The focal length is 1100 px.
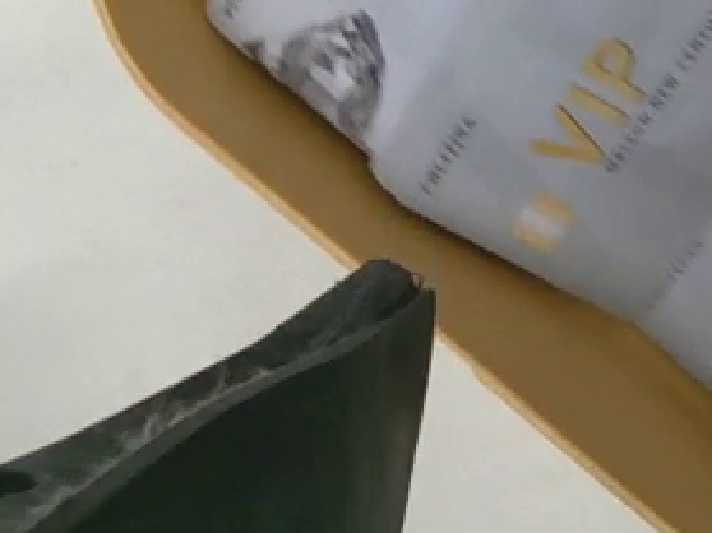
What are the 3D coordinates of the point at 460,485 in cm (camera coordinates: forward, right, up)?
(25.9, 2.5, -5.0)

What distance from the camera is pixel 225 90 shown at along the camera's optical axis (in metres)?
0.216

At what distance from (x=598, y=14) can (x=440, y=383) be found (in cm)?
10.1

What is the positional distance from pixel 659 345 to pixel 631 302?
0.035ft

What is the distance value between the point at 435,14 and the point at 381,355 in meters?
0.083

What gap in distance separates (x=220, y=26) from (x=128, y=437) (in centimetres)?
14.3

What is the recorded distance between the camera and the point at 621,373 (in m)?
0.204

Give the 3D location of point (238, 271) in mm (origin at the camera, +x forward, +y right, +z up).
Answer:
(270, -26, -1)

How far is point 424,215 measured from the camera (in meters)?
0.212

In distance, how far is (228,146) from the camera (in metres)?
0.206

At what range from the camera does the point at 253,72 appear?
223 mm

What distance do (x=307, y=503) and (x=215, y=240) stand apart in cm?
16.8

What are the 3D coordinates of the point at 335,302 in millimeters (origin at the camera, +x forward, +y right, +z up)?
(129, -2, -4)

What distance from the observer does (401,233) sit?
0.211 m

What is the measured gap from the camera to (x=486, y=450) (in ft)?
0.827

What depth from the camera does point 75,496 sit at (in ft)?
0.251

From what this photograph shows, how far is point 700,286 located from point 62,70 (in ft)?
0.523

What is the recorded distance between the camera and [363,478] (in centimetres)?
13.0
